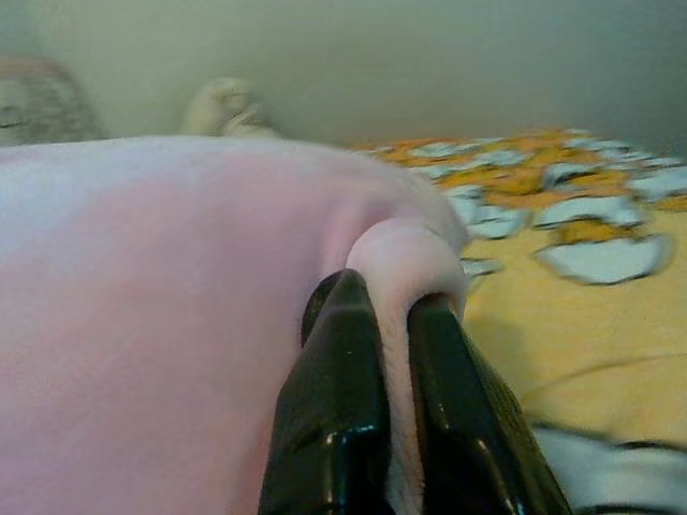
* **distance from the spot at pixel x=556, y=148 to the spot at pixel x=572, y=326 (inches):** 31.0
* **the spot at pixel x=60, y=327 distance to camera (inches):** 3.2
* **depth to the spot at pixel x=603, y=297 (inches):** 15.8
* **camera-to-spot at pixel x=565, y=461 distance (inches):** 11.1
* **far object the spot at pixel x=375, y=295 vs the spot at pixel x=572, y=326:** spot at pixel x=572, y=326
